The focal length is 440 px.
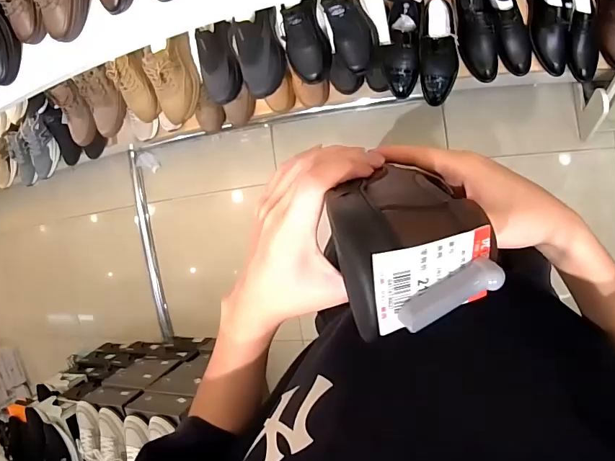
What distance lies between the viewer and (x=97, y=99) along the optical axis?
43.02 inches

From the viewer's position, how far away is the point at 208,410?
372 mm

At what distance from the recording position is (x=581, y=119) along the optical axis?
1236 mm

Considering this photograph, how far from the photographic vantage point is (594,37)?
2.929 ft

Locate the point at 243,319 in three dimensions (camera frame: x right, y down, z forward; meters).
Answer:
(-0.050, 0.069, 0.338)

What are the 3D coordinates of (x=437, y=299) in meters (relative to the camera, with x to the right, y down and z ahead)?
(0.065, 0.035, 0.215)

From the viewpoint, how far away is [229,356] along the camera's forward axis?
34.7cm

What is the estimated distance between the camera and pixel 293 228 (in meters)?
0.292

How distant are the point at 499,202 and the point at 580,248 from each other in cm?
7.6

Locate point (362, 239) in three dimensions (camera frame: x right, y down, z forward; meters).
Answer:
(0.027, 0.004, 0.215)

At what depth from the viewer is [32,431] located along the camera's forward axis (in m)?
1.209

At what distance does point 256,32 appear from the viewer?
0.930 meters

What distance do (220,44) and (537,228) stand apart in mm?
888

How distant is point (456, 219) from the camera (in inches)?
9.09
